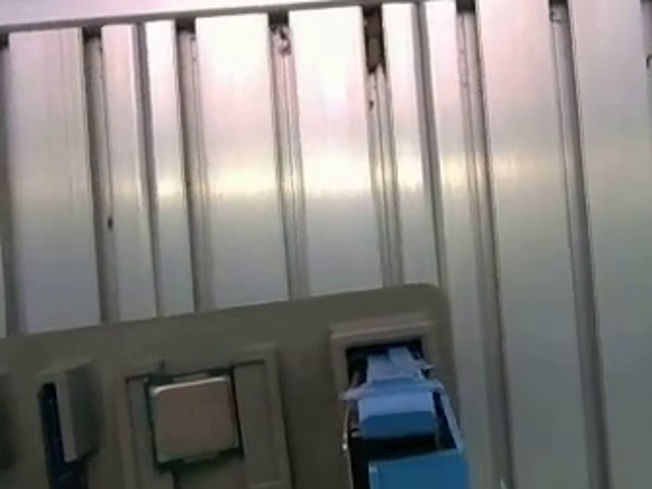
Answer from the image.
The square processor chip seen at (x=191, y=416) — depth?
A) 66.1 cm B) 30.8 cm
B

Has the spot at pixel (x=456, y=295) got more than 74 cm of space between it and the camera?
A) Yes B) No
B

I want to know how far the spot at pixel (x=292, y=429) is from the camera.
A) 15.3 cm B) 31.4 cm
B

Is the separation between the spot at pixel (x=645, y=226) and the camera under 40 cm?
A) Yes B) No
A

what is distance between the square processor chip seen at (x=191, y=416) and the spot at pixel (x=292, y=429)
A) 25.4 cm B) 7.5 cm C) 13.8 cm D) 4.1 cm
D

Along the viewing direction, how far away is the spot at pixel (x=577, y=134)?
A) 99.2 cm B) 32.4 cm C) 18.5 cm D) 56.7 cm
B

